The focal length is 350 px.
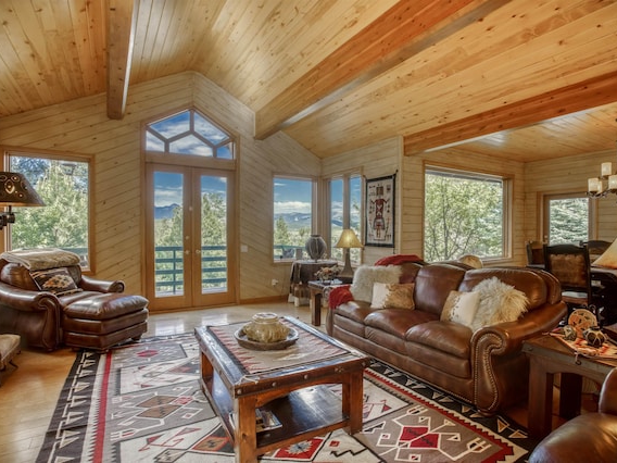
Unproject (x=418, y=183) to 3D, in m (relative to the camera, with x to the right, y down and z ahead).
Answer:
(1.75, -0.77, 5.56)

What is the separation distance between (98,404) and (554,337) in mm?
3262

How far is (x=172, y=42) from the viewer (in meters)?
4.49

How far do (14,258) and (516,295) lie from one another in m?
5.17

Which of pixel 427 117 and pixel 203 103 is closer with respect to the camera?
pixel 427 117

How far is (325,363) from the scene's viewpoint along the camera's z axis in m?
2.12

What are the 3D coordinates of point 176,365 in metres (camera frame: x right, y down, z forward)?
(-1.29, 1.31, 3.40)

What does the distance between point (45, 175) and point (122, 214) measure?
109cm

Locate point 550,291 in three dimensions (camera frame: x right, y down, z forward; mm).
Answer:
(1984, 494, 2874)

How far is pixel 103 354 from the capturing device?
3.66 meters

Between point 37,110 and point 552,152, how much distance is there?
330 inches

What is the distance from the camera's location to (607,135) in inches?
215

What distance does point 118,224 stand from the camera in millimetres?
5202

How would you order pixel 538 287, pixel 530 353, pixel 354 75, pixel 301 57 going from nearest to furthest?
pixel 530 353 < pixel 538 287 < pixel 354 75 < pixel 301 57

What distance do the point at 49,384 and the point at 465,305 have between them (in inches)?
142

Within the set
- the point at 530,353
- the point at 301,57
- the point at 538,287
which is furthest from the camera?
the point at 301,57

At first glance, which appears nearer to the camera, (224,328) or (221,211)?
(224,328)

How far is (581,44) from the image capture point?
312 centimetres

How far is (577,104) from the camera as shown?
3.62 meters

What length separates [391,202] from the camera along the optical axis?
17.7 feet

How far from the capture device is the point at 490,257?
23.1 ft

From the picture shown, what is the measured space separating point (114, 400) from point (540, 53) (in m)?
4.80

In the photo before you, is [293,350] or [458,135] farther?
[458,135]
